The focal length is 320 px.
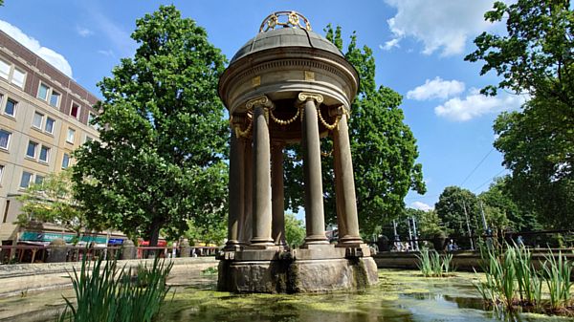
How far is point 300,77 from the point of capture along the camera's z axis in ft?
28.1

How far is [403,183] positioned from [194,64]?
14.2 metres

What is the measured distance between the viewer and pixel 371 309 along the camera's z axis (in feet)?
15.1

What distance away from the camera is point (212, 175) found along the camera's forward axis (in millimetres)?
16172

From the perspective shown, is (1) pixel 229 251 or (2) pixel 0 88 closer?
(1) pixel 229 251

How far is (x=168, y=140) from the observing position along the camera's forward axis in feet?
53.8

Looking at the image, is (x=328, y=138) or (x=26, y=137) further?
(x=26, y=137)

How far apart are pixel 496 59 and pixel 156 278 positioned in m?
16.7

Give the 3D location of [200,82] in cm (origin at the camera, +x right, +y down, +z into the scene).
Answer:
(-486, -441, 1777)

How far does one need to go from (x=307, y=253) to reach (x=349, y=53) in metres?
17.4

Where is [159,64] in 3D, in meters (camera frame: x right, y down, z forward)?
(-6.97, -5.28, 17.27)

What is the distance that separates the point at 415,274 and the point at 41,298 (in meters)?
10.1

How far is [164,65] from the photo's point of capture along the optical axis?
17.0 metres

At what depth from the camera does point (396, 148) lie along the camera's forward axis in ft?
63.4

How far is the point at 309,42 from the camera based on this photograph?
29.1 feet

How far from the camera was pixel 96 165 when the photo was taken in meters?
15.4

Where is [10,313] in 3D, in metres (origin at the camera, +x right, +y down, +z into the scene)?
(-4.45, 2.46, 5.08)

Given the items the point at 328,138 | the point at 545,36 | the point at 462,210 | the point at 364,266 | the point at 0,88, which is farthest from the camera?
the point at 462,210

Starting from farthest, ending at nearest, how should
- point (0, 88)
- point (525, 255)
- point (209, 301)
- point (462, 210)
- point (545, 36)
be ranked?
point (462, 210) → point (0, 88) → point (545, 36) → point (209, 301) → point (525, 255)

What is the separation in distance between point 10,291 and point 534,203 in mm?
39130

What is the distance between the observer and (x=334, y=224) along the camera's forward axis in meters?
22.3

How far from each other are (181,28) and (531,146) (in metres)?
33.0

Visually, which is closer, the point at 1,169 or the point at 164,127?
the point at 164,127
